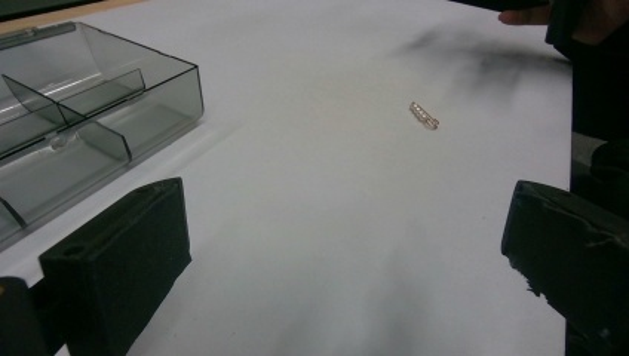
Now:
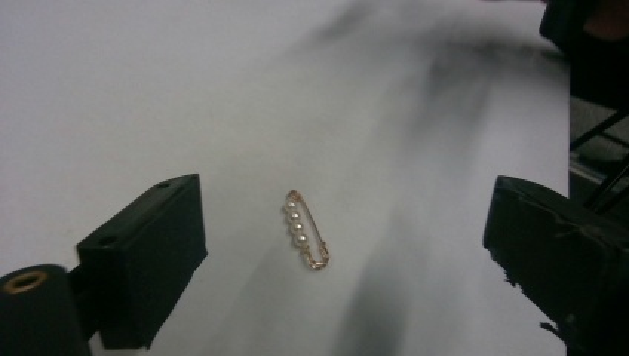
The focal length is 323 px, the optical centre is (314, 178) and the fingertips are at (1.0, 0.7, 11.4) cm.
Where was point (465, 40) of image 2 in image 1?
[501, 52]
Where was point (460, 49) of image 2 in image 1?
[498, 56]
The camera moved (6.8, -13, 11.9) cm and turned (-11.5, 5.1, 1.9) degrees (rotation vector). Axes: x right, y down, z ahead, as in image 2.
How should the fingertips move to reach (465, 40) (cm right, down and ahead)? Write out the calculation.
Same point in image 1: (501, 52)
Lens distortion: small
With the camera's turn undone = (501, 52) rotated by (11.5, -5.1, -1.9) degrees = (476, -28)
Disparity in y = -28 − 40 = -68 px
Pixels from centre = -28 − 178 = -206 px
Depth = (focal length × move down − pixels from centre × move ahead) / disparity = (323 × (-13) − (-206) × 11.9) / (-68) = (-4199 − (-2451.4)) / (-68) = -1747.6 / (-68) = 25.7 cm
Right of the camera = (x − centre x) × depth / focal length = (465 − 314) × 25.7 / 323 = 12.0 cm
Down from the camera = (y − centre y) × depth / focal length = (40 − 178) × 25.7 / 323 = -11.0 cm
From the fingertips = (right, down, depth) − fingertips = (12.0, -11.0, 25.7) − (1.0, 0.7, 11.4) = (11.0, -11.7, 14.3) cm
Is that point where the fingertips would close? no
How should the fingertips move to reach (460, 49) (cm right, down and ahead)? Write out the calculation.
Same point in image 1: (498, 56)
Lens distortion: small
With the camera's turn undone = (498, 56) rotated by (11.5, -5.1, -1.9) degrees = (473, -23)
Disparity in y = -23 − 49 = -72 px
Pixels from centre = -23 − 178 = -201 px
Depth = (focal length × move down − pixels from centre × move ahead) / disparity = (323 × (-13) − (-201) × 11.9) / (-72) = (-4199 − (-2391.9)) / (-72) = -1807.1 / (-72) = 25.1 cm
Right of the camera = (x − centre x) × depth / focal length = (460 − 314) × 25.1 / 323 = 11.3 cm
Down from the camera = (y − centre y) × depth / focal length = (49 − 178) × 25.1 / 323 = -10.0 cm
From the fingertips = (right, down, depth) − fingertips = (11.3, -10.0, 25.1) − (1.0, 0.7, 11.4) = (10.3, -10.7, 13.7) cm
Is that point where the fingertips would close? no
